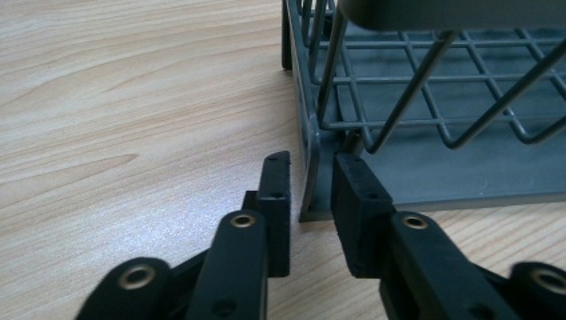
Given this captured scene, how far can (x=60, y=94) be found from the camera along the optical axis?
0.511 feet

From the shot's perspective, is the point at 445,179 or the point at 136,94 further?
the point at 136,94

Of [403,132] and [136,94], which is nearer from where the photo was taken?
[403,132]

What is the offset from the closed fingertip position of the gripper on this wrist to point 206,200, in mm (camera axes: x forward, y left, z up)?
(17, 44, -11)

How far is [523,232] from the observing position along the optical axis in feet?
0.425

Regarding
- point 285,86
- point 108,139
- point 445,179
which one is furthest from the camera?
point 285,86

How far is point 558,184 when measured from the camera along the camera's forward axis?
12.3cm

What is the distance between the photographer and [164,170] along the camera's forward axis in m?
0.137

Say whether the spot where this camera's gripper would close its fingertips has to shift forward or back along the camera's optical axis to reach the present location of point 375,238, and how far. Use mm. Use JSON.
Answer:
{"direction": "back", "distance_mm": 40}

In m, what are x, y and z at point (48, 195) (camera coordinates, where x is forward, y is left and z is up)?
(0.129, 0.105, -0.016)

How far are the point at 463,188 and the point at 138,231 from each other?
0.450 ft

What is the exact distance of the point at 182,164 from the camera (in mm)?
139

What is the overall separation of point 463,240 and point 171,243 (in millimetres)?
127

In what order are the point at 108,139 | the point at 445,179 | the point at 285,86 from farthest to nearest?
the point at 285,86, the point at 108,139, the point at 445,179

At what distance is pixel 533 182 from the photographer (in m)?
0.121

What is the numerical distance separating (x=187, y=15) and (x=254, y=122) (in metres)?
0.098

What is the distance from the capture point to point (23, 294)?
4.33 inches

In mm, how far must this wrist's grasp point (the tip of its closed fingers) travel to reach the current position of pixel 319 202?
10

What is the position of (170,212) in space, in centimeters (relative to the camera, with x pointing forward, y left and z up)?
(12.8, 5.0, -2.3)

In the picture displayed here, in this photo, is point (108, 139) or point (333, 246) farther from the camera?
point (108, 139)

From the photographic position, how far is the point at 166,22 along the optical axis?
7.38 inches

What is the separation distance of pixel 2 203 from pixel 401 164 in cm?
17.4

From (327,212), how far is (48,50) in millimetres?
188

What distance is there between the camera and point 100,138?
0.473 feet

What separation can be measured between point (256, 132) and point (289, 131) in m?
0.017

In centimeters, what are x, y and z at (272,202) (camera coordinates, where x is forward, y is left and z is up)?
(7.3, 0.3, -1.1)

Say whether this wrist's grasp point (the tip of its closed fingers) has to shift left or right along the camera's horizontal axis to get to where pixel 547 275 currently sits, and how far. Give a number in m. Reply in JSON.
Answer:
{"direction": "right", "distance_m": 0.041}
